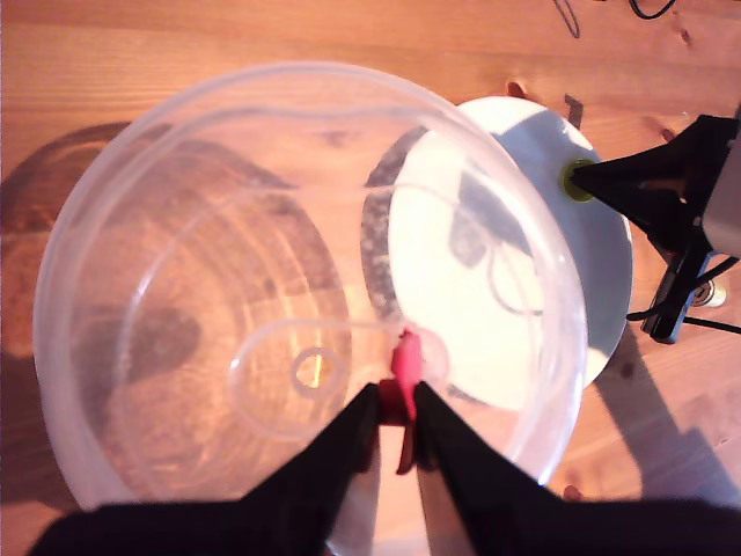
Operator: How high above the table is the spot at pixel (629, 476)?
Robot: Around 0 mm
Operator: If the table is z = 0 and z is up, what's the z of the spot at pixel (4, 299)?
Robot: Around 0 mm
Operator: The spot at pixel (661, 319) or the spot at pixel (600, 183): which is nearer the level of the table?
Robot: The spot at pixel (600, 183)
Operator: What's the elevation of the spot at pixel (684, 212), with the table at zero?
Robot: Around 89 mm
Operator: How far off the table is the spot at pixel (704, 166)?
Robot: Around 99 mm
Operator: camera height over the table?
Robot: Around 274 mm
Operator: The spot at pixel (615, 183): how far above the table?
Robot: Around 44 mm
